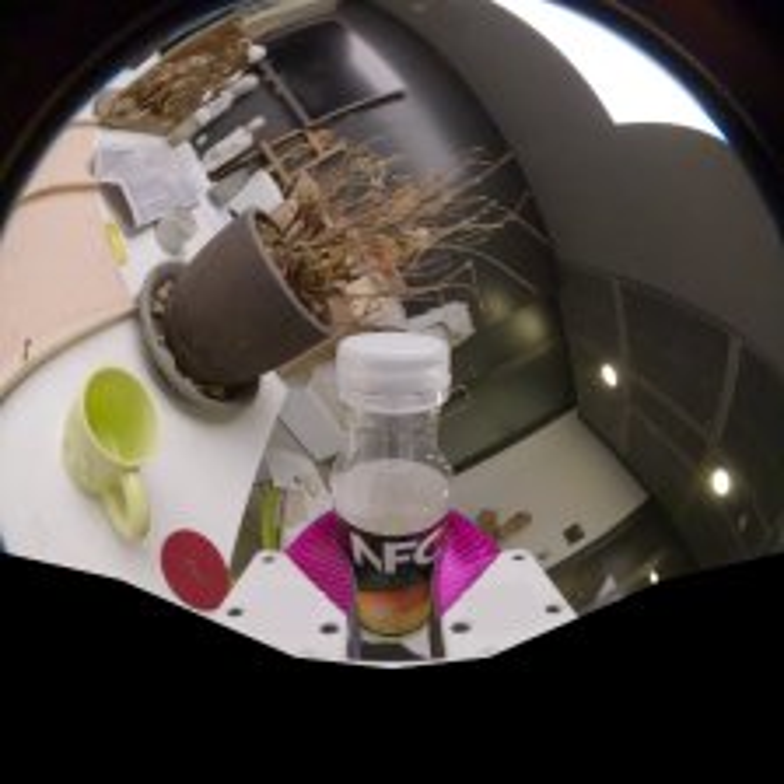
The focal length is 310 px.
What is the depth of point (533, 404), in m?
3.540
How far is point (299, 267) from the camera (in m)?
0.344
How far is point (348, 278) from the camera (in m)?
0.371
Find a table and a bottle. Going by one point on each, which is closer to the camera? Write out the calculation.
Table: pixel (225, 470), depth ≈ 35.7 cm
Bottle: pixel (393, 474), depth ≈ 9.2 cm
Depths: 9.2 < 35.7
Closer: bottle
